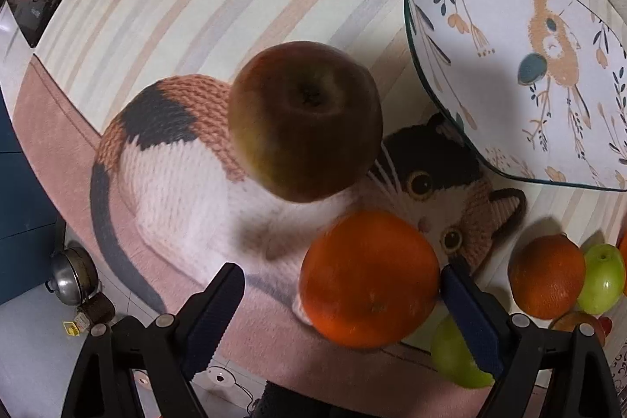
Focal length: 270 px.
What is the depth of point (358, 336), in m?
0.100
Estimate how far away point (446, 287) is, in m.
0.105
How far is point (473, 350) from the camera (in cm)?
7.4
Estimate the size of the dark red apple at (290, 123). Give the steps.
True size ≈ 5.6 cm
Endpoints: (229, 135), (381, 107)
Apparent size = √((381 − 229)² + (135 − 107)²) = 155 px
